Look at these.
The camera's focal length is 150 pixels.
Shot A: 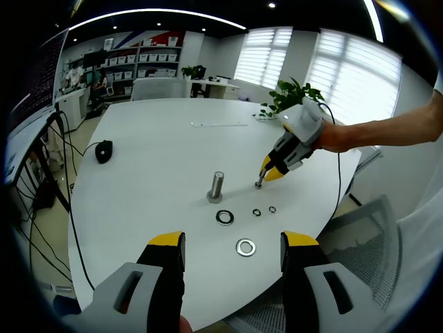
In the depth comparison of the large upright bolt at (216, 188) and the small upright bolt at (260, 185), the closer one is the large upright bolt.
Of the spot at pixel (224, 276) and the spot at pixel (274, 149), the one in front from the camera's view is the spot at pixel (224, 276).
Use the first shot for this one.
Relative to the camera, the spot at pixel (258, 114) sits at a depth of 1036 millimeters.
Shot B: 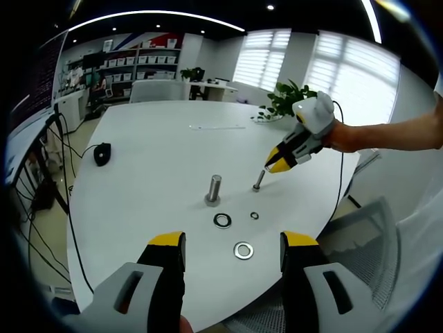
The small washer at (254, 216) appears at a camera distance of 303 millimeters.
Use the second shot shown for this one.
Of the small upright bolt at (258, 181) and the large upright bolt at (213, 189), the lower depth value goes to the large upright bolt.
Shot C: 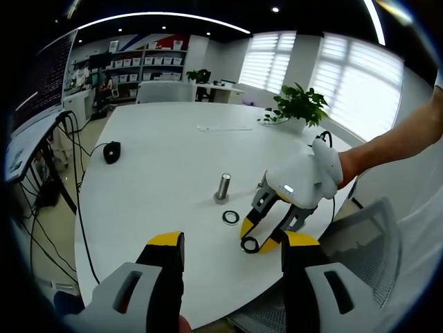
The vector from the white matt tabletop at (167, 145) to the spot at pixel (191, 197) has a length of 240 millimeters.
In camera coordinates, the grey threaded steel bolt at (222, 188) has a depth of 297 millimeters.
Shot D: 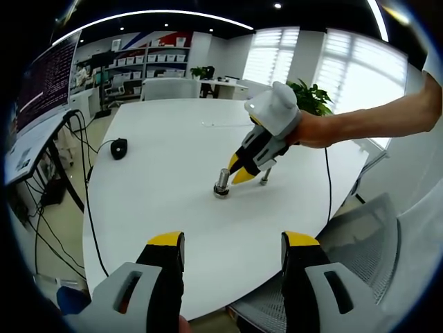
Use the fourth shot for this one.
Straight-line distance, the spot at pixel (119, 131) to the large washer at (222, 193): 520 millimeters.
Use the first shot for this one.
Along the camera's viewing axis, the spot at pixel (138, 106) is 728 millimeters out.
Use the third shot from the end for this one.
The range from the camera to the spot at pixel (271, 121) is 1044 millimeters.
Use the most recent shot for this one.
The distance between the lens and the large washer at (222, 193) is 324 millimeters.
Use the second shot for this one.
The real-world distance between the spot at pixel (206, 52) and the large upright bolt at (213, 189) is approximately 5607 millimeters.
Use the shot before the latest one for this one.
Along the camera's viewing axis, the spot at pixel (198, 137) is 561 millimeters out.
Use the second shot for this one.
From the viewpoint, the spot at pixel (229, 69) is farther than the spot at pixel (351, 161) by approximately 2969 millimeters.
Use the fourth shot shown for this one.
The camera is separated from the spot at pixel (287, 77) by 2612 millimeters.
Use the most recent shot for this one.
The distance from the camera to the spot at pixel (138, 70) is 2880 millimeters.
